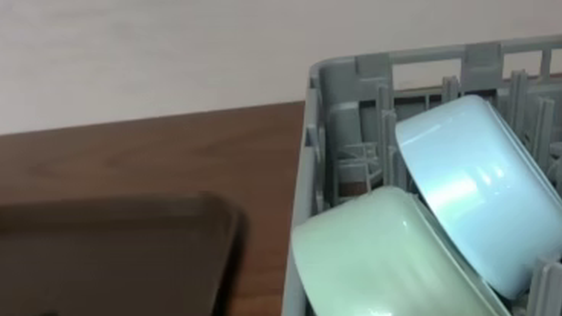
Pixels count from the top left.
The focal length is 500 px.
Operator: Find the depth of point x=301, y=14. [cm] Leave out the unit.
Robot: 57.2
Operator: Find the depth of point x=144, y=220. [cm] Leave out the unit.
Robot: 43.6
Operator: Find the depth of point x=199, y=156. [cm] Leave out the unit.
Robot: 53.3
Operator: Find the depth of point x=532, y=2. [cm] Leave out the unit.
Robot: 54.9
Operator: Find the depth of point x=417, y=307. [cm] Leave out the unit.
Robot: 16.3
